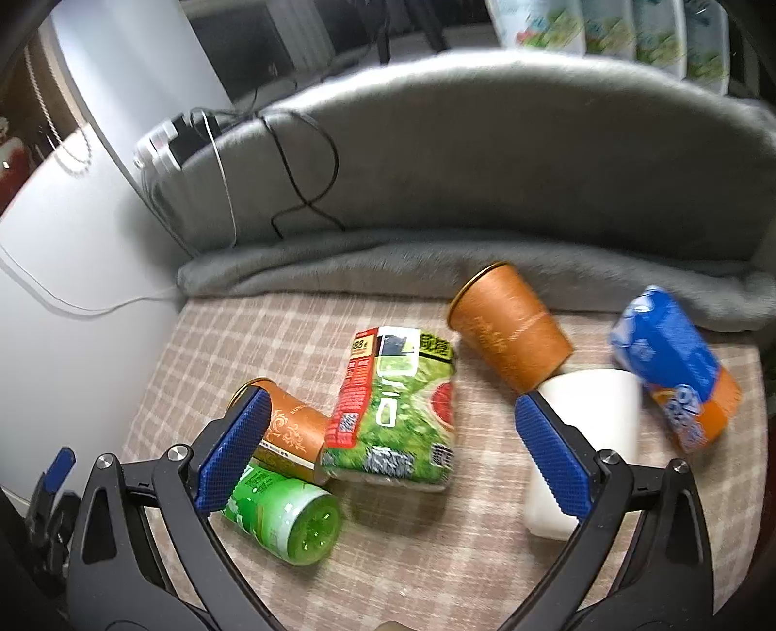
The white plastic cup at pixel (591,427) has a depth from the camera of 12.0 centimetres.
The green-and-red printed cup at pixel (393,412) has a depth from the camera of 15.2 centimetres.
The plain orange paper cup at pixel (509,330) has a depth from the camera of 18.3 centimetres.
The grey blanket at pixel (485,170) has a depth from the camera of 20.7 centimetres.
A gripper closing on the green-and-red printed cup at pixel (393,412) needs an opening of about 7.0 centimetres.
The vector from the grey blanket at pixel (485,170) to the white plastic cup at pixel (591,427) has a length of 19.2 centimetres.
